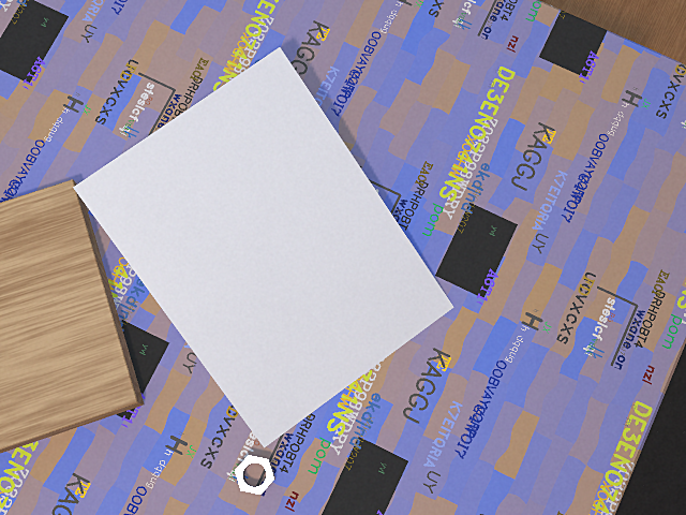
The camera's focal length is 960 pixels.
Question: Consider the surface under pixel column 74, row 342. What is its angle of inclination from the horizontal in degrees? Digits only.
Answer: 0

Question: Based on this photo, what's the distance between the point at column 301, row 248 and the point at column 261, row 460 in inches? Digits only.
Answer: 5

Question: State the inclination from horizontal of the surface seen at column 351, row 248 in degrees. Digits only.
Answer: 20

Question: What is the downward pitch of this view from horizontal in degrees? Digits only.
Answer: 78

